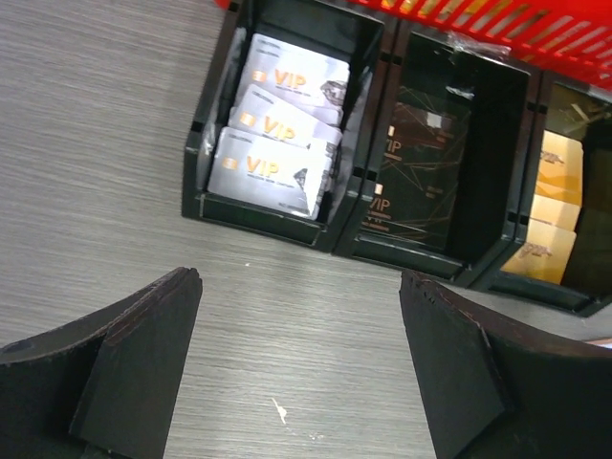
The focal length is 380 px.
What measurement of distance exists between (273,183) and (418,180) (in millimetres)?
130

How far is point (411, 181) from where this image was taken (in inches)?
13.11

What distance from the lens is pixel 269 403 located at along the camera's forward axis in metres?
0.310

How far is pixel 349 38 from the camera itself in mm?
300

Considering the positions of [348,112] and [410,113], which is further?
[410,113]

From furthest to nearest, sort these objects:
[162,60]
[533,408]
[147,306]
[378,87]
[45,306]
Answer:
[162,60]
[45,306]
[378,87]
[147,306]
[533,408]

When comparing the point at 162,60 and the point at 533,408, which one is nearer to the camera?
the point at 533,408

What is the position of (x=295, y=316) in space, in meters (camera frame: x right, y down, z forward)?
(-0.010, 0.072, 0.320)

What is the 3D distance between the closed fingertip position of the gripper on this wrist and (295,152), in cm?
17.6

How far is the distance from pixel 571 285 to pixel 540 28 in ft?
0.729

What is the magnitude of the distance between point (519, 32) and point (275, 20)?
0.625 feet

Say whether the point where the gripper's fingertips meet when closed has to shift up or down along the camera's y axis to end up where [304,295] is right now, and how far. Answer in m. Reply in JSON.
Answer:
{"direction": "down", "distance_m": 0.036}

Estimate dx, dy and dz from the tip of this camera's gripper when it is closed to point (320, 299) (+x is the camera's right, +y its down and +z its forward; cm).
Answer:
(1.5, 4.0, 17.5)

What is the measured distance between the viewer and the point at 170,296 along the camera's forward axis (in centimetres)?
11.4

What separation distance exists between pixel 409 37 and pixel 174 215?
0.229 metres

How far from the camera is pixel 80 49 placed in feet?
1.018

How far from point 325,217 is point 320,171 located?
1.55 inches

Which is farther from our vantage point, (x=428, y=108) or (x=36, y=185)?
(x=428, y=108)

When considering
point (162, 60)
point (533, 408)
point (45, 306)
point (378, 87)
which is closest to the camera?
point (533, 408)

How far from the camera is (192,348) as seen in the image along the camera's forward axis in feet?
0.999

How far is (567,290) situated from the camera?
1.026 ft

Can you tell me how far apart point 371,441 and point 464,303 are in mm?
271

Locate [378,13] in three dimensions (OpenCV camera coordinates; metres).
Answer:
(0.052, -0.158, 0.270)

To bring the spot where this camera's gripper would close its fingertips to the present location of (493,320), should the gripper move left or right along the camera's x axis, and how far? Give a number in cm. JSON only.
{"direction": "right", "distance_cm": 4.8}

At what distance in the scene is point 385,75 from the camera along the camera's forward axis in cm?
26.6

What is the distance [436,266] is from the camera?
30.2 cm

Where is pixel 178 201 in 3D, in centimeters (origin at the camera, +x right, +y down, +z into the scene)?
(-10.7, -2.5, 31.3)
